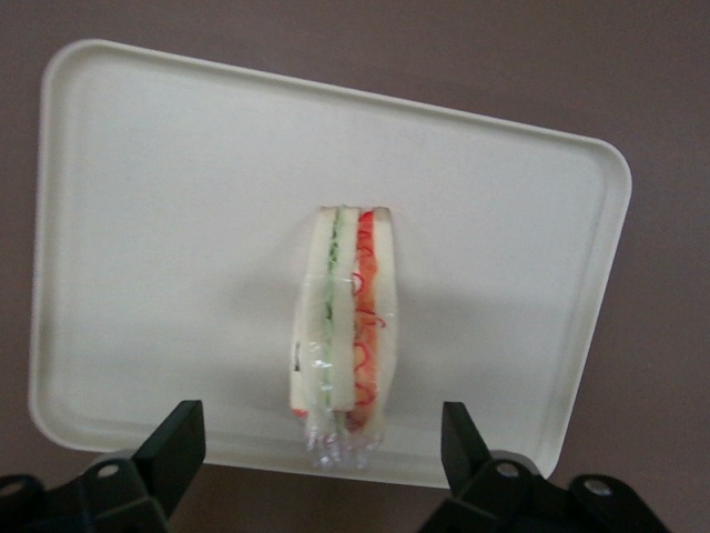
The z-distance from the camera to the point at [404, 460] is 32.2 cm.
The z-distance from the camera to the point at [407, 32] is 26.9 cm.
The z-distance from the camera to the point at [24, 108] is 26.3 cm.
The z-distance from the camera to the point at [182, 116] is 26.8 cm.
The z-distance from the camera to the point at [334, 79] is 27.1 cm.
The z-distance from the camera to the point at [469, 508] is 8.6 cm.
